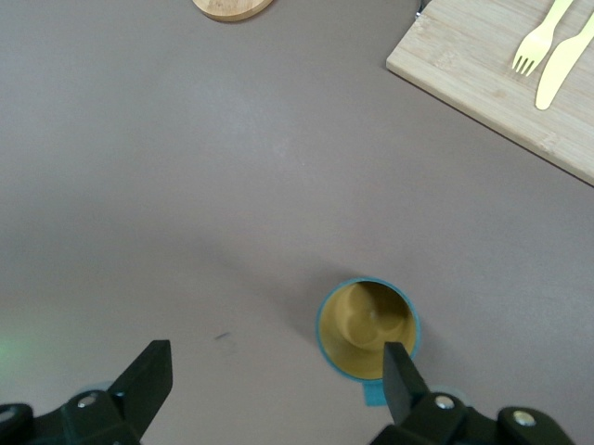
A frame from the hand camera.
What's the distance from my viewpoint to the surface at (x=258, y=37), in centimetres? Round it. 45 cm
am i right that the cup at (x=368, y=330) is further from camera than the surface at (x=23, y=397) no
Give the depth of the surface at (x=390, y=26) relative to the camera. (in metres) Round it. 0.42 m
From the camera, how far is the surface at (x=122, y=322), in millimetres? 442 mm
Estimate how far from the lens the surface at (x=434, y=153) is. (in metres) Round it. 0.39 m
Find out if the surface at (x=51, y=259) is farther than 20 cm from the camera yes
